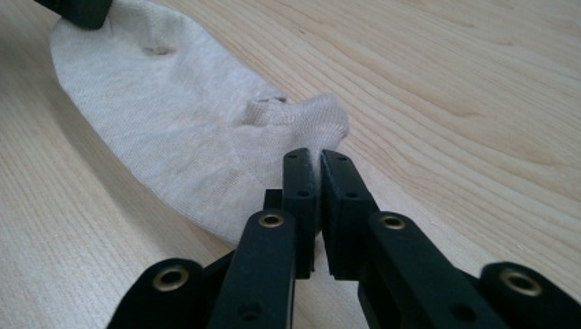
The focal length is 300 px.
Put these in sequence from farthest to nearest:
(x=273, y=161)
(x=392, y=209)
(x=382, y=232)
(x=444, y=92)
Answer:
(x=444, y=92)
(x=392, y=209)
(x=273, y=161)
(x=382, y=232)

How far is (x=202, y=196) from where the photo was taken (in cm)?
10.8

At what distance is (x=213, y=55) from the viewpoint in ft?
0.539

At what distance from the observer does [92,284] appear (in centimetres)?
12.2

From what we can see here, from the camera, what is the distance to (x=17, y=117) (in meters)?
0.169

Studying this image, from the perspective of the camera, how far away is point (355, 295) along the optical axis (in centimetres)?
12.4

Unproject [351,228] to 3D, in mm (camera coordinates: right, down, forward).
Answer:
(16, 16, 76)

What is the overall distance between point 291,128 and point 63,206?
116 millimetres

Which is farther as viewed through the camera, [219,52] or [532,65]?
[532,65]

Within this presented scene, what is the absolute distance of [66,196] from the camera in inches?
5.64

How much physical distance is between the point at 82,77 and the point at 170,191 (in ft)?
0.298

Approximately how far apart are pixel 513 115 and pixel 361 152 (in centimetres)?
10.8

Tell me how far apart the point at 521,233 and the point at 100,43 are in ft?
0.788

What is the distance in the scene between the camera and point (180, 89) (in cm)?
16.0

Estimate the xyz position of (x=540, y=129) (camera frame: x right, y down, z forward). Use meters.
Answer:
(0.155, -0.022, 0.183)

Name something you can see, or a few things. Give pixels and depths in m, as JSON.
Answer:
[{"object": "sock", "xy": [171, 129], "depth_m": 0.142}]

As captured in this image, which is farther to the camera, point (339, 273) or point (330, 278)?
point (330, 278)

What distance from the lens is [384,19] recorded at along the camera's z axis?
0.245 m
